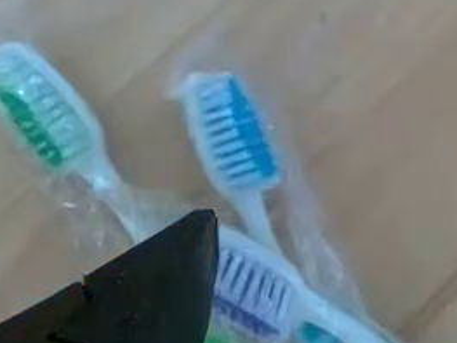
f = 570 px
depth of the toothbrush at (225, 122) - 0.128 metres
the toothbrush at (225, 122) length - 0.046 metres
